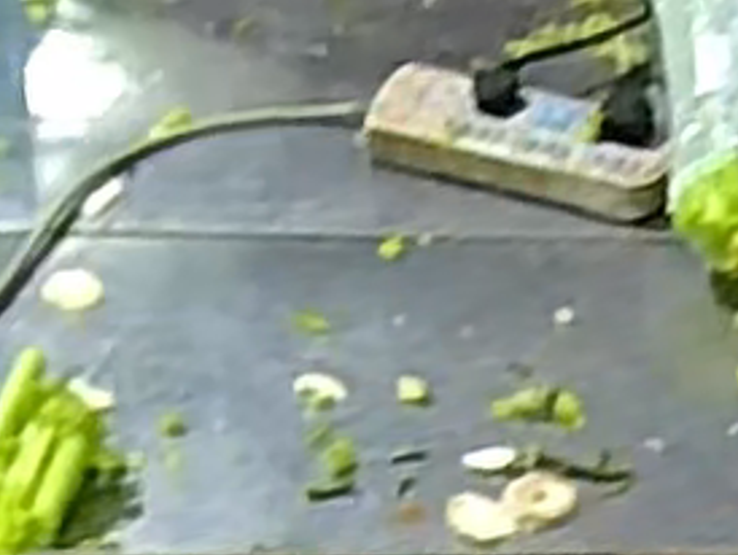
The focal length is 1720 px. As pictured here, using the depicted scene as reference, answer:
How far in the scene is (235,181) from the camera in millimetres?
1019

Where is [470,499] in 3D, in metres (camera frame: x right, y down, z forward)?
(0.048, 0.106, 0.822)

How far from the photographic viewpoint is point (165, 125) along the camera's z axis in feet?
3.48

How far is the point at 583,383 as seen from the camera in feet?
2.90

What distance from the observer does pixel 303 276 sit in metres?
0.96

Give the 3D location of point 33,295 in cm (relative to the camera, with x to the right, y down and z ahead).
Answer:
(-17.8, 0.9, 93.1)

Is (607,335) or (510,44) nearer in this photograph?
(607,335)

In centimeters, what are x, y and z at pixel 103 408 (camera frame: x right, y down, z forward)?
(-13.2, 6.5, 87.5)

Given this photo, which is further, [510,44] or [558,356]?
[510,44]

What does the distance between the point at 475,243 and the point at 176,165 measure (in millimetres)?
191

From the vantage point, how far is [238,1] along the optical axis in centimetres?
118.0

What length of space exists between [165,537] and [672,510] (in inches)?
9.40

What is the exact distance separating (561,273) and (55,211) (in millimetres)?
290

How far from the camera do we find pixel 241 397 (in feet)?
2.89

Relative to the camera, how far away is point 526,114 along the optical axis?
1.02m

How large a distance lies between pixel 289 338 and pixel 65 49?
1.009ft

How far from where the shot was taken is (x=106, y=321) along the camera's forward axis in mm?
923

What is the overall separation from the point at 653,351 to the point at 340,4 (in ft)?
1.29

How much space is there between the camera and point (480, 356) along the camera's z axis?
90.2cm

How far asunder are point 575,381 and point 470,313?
74 mm

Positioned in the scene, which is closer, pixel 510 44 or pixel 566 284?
pixel 566 284
